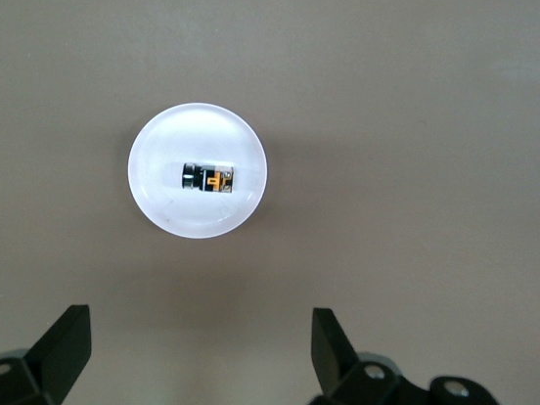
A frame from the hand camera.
For alignment with the plate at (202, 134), the direction of travel is left.
Judging by the wrist camera, the tool tip reaches alignment with the plate by moving up.
